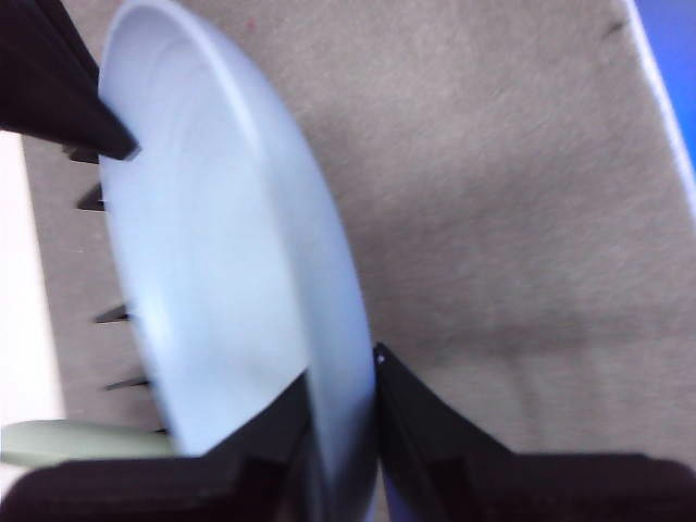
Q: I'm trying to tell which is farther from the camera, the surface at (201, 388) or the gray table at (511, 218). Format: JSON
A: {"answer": "gray table at (511, 218)"}
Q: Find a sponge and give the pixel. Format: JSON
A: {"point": null}
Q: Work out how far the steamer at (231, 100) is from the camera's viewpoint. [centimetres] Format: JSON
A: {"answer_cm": null}
